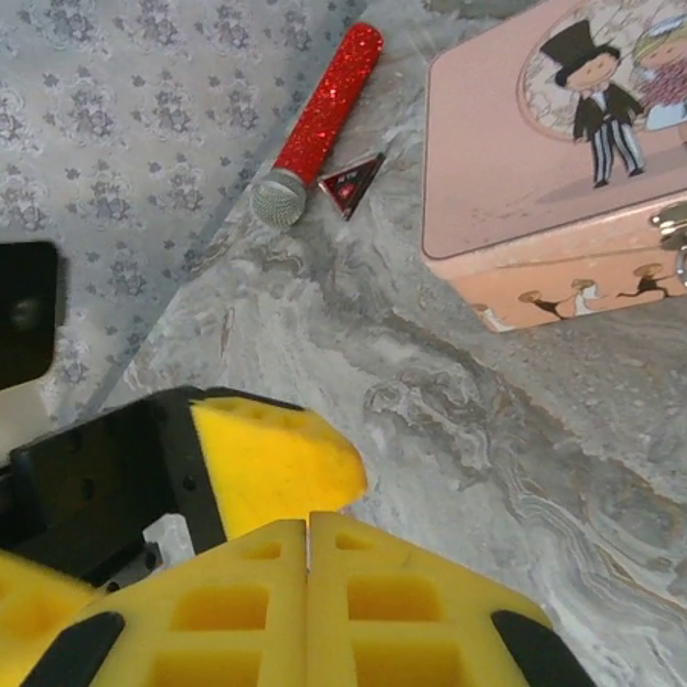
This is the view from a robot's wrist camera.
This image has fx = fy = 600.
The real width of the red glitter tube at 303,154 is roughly thirty-nine millimetres.
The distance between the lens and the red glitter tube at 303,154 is five hundred forty-eight millimetres.
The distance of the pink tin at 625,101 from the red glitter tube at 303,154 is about three hundred four millimetres.
